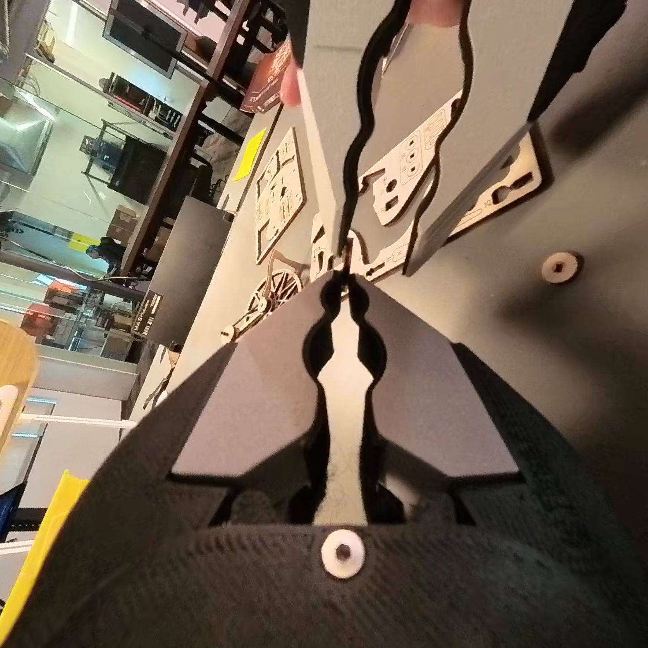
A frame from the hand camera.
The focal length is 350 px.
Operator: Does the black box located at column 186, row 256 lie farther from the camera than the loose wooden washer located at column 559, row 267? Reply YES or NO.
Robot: YES
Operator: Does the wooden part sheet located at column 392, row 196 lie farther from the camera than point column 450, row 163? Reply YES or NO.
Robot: YES
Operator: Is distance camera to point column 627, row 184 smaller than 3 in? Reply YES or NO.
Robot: NO
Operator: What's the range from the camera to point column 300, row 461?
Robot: 7.0 cm
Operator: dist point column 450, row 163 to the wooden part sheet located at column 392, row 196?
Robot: 10.4 cm
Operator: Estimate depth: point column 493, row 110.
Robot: 9.8 cm
